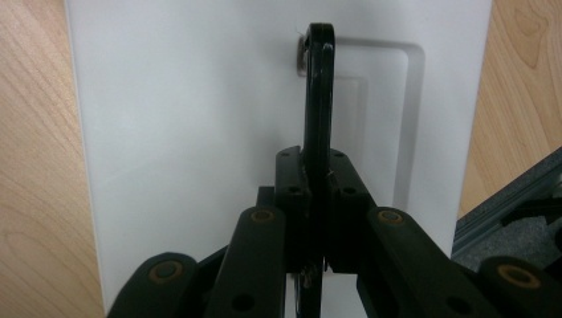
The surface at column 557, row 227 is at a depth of 110.6 centimeters.
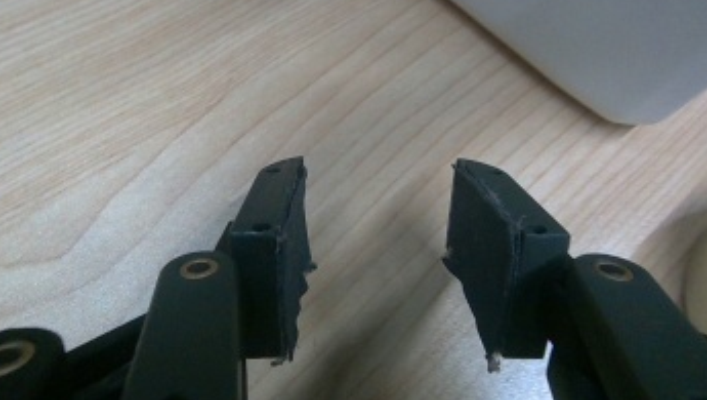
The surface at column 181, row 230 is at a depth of 11.2 centimeters.
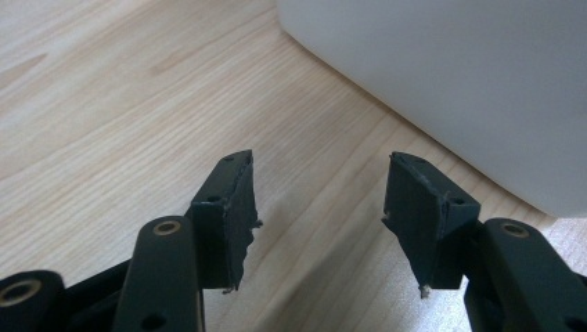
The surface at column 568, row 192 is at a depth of 9.7 centimeters.
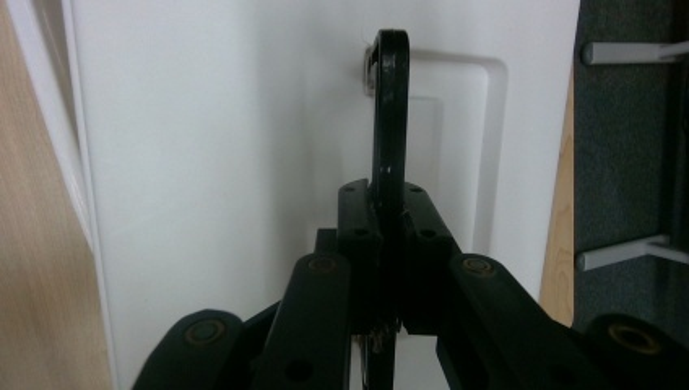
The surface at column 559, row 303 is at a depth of 43.3 centimeters.
